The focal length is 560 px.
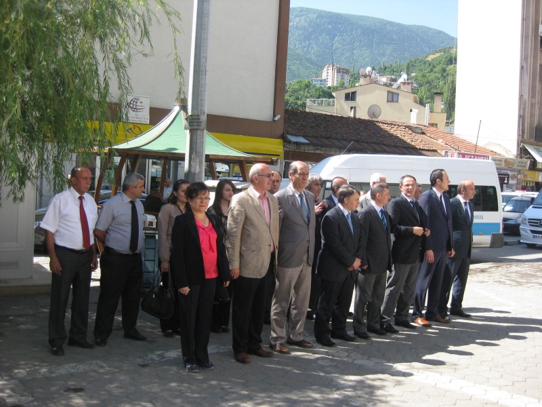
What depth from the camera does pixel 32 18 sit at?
5.31m

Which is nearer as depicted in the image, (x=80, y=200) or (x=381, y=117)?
(x=80, y=200)

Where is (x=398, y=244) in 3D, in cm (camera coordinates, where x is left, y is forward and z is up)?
(-167, 737, -54)

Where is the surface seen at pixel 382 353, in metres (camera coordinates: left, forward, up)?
(-1.25, 6.33, -1.67)

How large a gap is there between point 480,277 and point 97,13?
9.85 m

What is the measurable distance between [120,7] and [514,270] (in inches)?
437

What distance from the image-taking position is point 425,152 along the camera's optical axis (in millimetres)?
28438

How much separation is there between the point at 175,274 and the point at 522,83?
37006 millimetres

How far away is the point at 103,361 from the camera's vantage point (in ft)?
18.4

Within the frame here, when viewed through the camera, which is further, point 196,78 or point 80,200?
point 196,78

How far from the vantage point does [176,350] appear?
6.09 m

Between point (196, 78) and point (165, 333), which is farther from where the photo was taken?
point (196, 78)

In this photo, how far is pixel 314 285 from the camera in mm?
7848

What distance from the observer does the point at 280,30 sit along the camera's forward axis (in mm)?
21422

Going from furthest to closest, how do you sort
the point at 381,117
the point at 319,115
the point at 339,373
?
the point at 381,117
the point at 319,115
the point at 339,373

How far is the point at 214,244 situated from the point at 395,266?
291 centimetres

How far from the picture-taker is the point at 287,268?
6090 mm

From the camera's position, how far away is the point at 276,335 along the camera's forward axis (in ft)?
20.0

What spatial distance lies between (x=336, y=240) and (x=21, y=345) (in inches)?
141

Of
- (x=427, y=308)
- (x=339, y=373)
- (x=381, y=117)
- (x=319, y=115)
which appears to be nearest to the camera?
(x=339, y=373)

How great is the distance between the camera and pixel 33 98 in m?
5.59

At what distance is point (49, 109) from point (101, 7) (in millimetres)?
1255

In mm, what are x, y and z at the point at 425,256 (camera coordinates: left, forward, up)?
(-2098, 7652, -721)
